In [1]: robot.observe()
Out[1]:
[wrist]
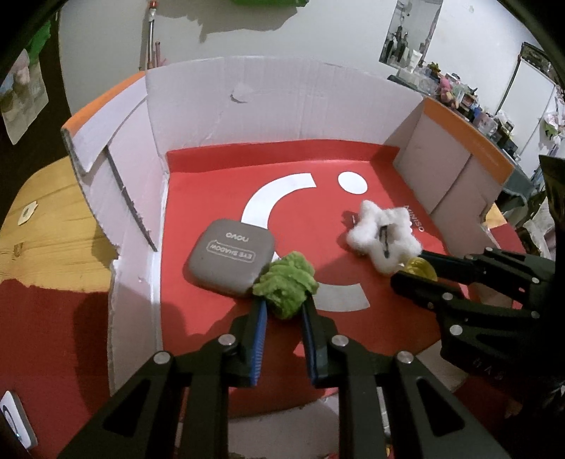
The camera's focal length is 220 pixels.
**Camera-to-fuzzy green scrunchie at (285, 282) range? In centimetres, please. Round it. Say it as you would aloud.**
eleven centimetres

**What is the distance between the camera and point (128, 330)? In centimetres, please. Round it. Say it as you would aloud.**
eight centimetres

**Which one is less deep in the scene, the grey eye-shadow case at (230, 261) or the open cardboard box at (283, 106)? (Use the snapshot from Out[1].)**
the grey eye-shadow case

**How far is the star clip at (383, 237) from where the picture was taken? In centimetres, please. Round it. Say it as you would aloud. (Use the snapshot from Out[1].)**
sixteen centimetres

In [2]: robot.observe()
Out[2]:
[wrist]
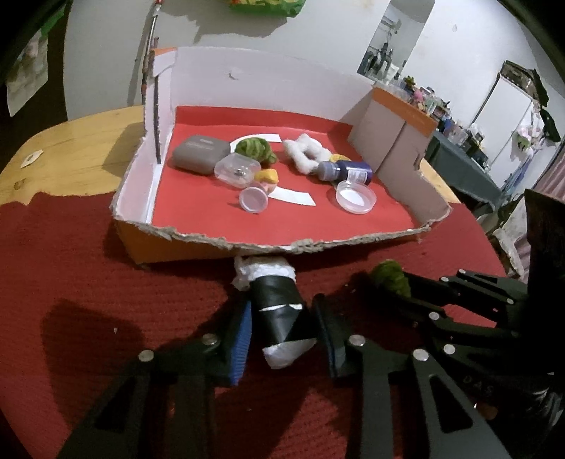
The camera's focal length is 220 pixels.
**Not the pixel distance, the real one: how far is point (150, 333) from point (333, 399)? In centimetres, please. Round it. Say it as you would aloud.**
eleven centimetres

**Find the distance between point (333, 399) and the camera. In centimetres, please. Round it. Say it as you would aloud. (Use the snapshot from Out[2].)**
ten centimetres

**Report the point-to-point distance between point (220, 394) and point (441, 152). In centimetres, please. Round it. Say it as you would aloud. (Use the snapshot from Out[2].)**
one hundred one centimetres

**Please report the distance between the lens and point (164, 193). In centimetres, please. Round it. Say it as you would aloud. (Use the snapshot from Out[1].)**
seventeen centimetres

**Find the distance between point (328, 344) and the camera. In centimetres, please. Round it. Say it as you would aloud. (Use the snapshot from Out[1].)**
eight centimetres

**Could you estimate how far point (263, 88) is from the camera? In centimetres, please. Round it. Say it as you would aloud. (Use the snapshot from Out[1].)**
fourteen centimetres

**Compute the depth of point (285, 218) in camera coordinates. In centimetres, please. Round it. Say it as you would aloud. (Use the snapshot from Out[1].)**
seventeen centimetres

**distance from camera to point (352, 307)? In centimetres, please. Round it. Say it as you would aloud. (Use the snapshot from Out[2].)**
fifteen centimetres

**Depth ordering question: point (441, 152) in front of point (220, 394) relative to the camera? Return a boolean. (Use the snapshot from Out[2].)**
false

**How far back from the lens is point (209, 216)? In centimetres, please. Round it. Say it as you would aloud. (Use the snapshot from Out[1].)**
sixteen centimetres

